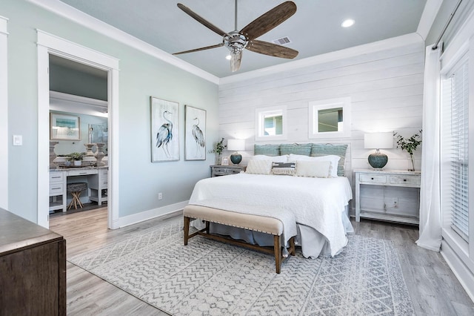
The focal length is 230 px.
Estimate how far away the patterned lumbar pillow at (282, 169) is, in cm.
388.1
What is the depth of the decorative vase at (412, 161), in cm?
361.1
